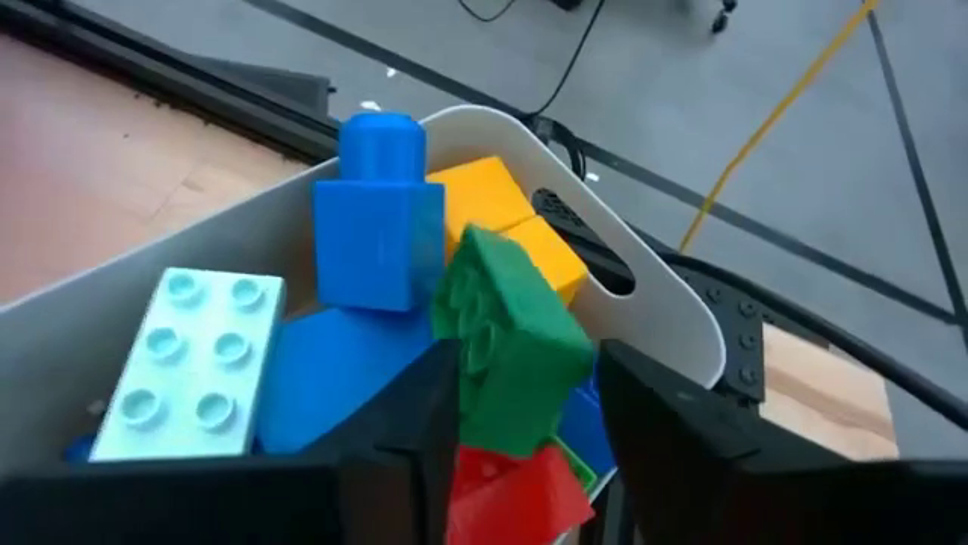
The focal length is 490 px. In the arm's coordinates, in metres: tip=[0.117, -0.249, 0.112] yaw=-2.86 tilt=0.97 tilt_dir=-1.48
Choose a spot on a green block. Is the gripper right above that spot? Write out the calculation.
Green block: at (499, 308)
Spot straight below the gripper: (533, 357)
Gap right in the image ≈ -0.009 m
Gap up in the image ≈ 0.009 m
Image right, in the arm's axes = (cos(yaw), sin(yaw)) = (cos(-2.86), sin(-2.86)) = (-0.961, -0.278)
Image up, in the arm's axes = (-sin(yaw), cos(yaw)) = (0.278, -0.961)
Move = gap right * image right + gap up * image up = -0.009 * (-0.961, -0.278) + 0.009 * (0.278, -0.961) = (0.011, -0.006) m
New position = tip + move = (0.117, -0.249) + (0.011, -0.006) = (0.128, -0.255) m
Distance to move = sqrt(0.011^2 + (-0.006)^2) = 0.013 m
Lined up (within 0.02 m)? 0.013 < 0.02, so yes
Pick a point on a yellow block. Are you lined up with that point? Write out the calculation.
Yellow block: at (563, 270)
Spot straight below the gripper: (533, 357)
Gap right in the image ≈ 0.031 m
Gap up in the image ≈ 0.058 m
Image right, in the arm's axes = (cos(yaw), sin(yaw)) = (cos(-2.86), sin(-2.86)) = (-0.961, -0.278)
Image up, in the arm's axes = (-sin(yaw), cos(yaw)) = (0.278, -0.961)
Move = gap right * image right + gap up * image up = 0.031 * (-0.961, -0.278) + 0.058 * (0.278, -0.961) = (-0.014, -0.064) m
New position = tip + move = (0.117, -0.249) + (-0.014, -0.064) = (0.103, -0.313) m
Distance to move = sqrt((-0.014)^2 + (-0.064)^2) = 0.066 m
Lined up (within 0.02 m)? 0.066 >= 0.02, so no
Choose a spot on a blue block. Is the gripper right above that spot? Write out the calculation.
Blue block: at (378, 209)
Spot straight below the gripper: (533, 357)
Gap right in the image ≈ -0.039 m
Gap up in the image ≈ 0.050 m
Image right, in the arm's axes = (cos(yaw), sin(yaw)) = (cos(-2.86), sin(-2.86)) = (-0.961, -0.278)
Image up, in the arm's axes = (-sin(yaw), cos(yaw)) = (0.278, -0.961)
Move = gap right * image right + gap up * image up = -0.039 * (-0.961, -0.278) + 0.050 * (0.278, -0.961) = (0.051, -0.037) m
New position = tip + move = (0.117, -0.249) + (0.051, -0.037) = (0.168, -0.286) m
Distance to move = sqrt(0.051^2 + (-0.037)^2) = 0.063 m
Lined up (within 0.02 m)? 0.063 >= 0.02, so no
